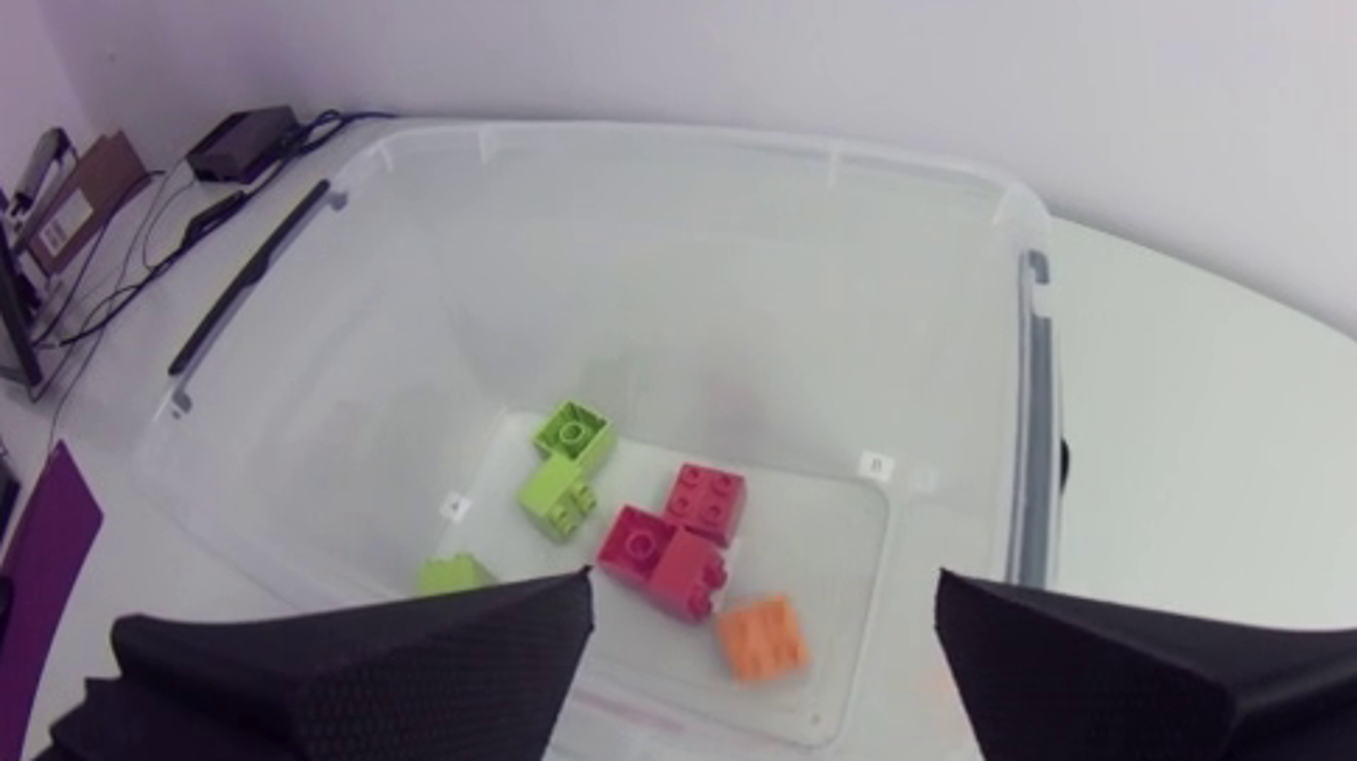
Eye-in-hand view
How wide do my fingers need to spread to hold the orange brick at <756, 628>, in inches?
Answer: 1.3 inches.
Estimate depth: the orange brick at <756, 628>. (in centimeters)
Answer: 26.3 centimeters.
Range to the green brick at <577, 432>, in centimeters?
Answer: 32.7 centimeters.
